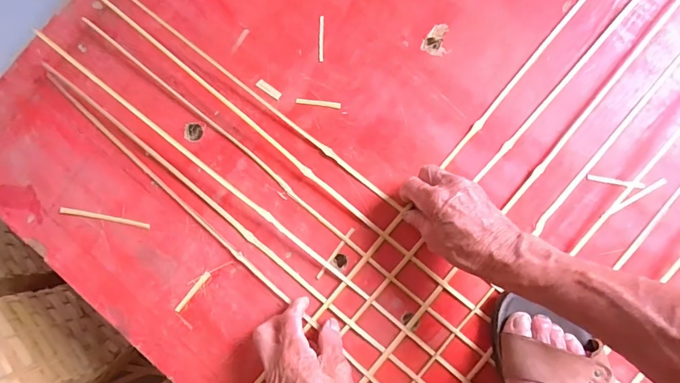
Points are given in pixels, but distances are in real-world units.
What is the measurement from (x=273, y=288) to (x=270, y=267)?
2.4 cm

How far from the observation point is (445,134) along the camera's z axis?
0.444 meters

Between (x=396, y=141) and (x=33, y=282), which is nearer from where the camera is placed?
(x=396, y=141)

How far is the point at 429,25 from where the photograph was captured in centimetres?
46.0

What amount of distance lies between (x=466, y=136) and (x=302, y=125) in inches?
7.32

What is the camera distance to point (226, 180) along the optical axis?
452 mm

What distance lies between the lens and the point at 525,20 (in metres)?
0.454

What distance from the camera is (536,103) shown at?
0.445 metres

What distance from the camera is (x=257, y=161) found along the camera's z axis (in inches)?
17.95

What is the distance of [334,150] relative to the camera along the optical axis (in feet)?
1.484

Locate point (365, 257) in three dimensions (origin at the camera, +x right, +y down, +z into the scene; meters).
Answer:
(0.028, 0.073, 0.440)

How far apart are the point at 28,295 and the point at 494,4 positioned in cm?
86.2

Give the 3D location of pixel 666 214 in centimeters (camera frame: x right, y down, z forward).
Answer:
(34.8, 2.4, 42.3)

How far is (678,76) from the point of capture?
0.435 m

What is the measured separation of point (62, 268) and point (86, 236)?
0.163 feet

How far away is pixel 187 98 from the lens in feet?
1.516

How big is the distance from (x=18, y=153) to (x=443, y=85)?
510mm

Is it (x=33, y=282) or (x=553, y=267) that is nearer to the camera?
(x=553, y=267)

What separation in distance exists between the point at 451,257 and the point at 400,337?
4.92 inches

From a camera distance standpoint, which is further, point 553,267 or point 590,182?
point 590,182

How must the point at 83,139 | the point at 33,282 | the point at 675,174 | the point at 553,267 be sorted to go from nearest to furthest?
the point at 553,267, the point at 675,174, the point at 83,139, the point at 33,282

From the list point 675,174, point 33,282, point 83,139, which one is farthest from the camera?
point 33,282

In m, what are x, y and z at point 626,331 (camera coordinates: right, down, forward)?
(0.195, 0.095, 0.270)
